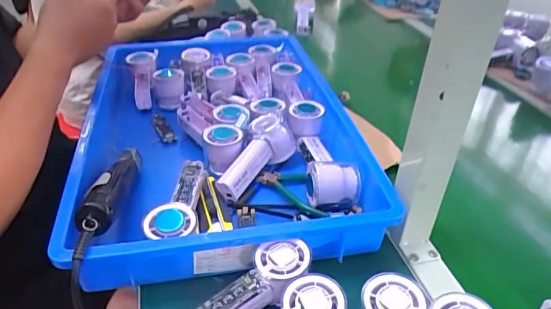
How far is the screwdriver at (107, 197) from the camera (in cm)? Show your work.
Edge pixels: (131, 148), (86, 231)
Actual size across the view ~ 11.4 cm
Size in the image = sqrt((131 - 86)**2 + (231 - 148)**2) = 94 px
Focal length ~ 430 px
Distance = focal length * actual size / size in the image = 430 * 11.4 / 94 = 52.1 cm
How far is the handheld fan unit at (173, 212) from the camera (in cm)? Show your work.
Edge pixels: (202, 162), (147, 238)
Actual size across the view ~ 11.0 cm
Size in the image = sqrt((202 - 147)**2 + (238 - 162)**2) = 94 px
Distance = focal length * actual size / size in the image = 430 * 11.0 / 94 = 50.3 cm
